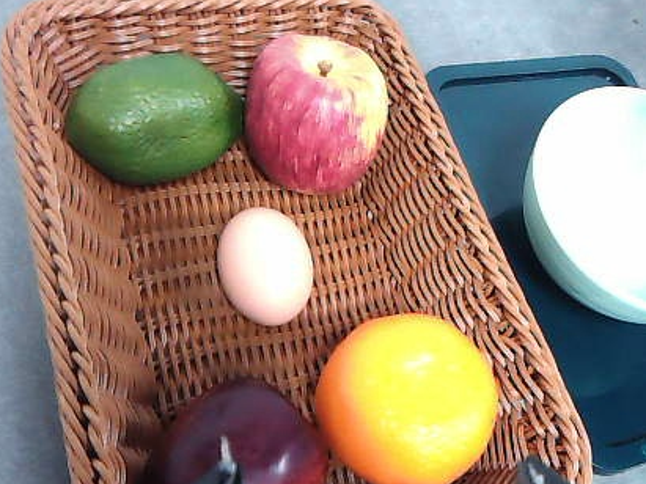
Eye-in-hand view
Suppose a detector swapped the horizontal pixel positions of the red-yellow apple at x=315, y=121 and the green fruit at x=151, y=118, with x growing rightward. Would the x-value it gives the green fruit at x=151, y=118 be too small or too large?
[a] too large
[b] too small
[a] too large
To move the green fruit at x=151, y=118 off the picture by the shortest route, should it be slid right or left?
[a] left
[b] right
[a] left
